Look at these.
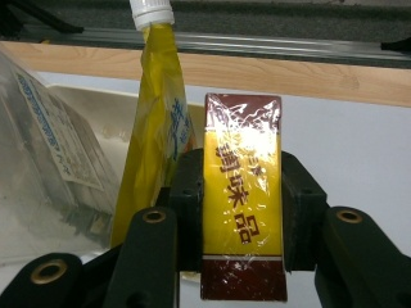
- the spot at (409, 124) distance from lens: 310 millimeters.
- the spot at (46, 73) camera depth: 413 millimeters.
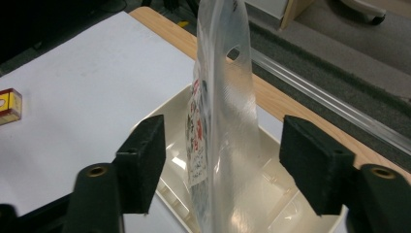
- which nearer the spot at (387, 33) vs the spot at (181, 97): The spot at (181, 97).
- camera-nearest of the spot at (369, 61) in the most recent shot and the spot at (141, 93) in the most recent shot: The spot at (141, 93) in the most recent shot.
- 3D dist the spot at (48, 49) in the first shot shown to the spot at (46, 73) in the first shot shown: 74 millimeters.
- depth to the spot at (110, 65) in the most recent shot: 439 millimeters.
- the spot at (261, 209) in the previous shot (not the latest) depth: 88 millimeters.
